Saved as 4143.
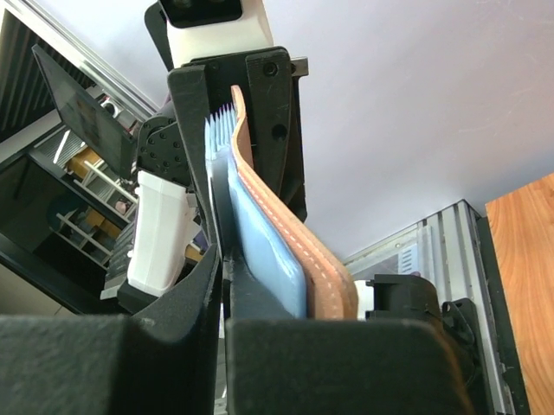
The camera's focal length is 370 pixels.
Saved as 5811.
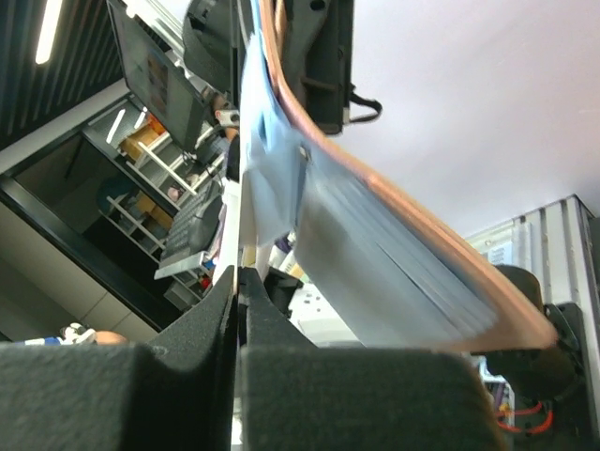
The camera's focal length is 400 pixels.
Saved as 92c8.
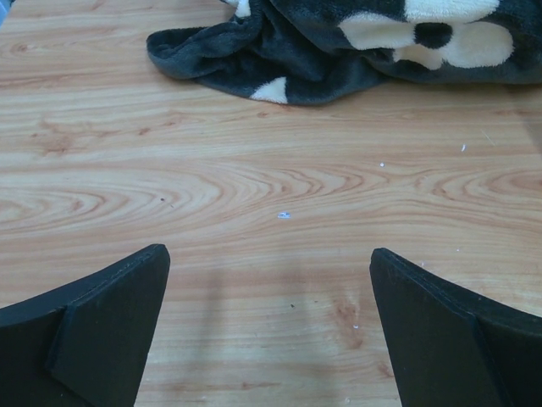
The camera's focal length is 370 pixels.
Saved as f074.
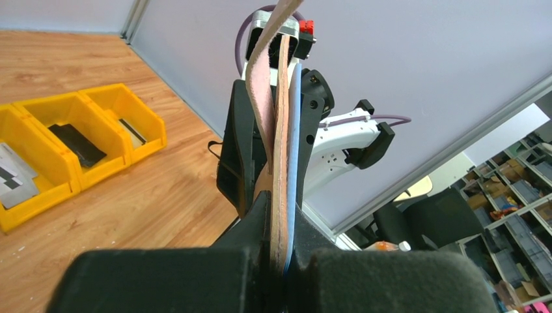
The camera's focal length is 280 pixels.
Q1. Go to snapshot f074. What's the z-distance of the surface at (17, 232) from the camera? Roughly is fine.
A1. 0.43 m from the camera.

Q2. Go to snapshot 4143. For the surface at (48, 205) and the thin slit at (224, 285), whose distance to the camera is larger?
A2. The surface at (48, 205), it's more distant.

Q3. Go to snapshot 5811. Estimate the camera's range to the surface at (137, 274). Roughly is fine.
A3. The depth is 4.17 m.

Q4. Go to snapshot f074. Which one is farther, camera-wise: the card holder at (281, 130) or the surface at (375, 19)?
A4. Farther: the surface at (375, 19)

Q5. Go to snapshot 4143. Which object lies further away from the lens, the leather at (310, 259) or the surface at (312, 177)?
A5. It's the surface at (312, 177).

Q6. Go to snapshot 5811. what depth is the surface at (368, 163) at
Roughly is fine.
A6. 0.72 m.

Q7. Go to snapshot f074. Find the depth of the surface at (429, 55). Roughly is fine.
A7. That's 0.72 m.

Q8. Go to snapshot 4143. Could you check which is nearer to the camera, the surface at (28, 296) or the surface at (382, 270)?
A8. The surface at (382, 270) is closest.

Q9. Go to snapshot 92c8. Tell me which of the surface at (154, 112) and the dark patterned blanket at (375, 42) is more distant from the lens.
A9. Looks like the surface at (154, 112).

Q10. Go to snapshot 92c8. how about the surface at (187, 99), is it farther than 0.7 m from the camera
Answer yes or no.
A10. no

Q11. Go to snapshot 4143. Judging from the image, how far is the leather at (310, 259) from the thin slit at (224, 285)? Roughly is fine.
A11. 0.03 m or so.

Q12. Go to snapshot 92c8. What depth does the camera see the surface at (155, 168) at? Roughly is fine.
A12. Depth: 0.27 m.

